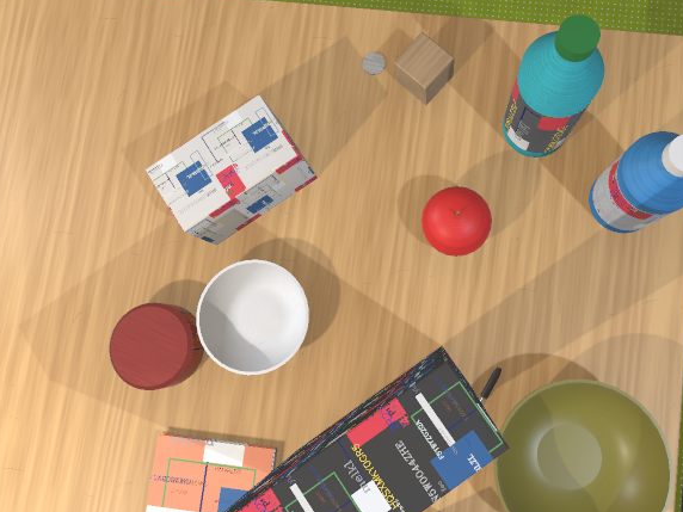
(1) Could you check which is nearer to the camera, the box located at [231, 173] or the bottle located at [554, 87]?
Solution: The bottle.
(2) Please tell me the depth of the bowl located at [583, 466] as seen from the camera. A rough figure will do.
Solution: 52 centimetres.
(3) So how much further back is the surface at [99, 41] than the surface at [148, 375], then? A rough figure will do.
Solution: 10 centimetres.
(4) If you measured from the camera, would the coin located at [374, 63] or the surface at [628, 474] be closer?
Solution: The surface at [628, 474].
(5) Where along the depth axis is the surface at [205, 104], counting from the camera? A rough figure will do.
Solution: 64 centimetres.
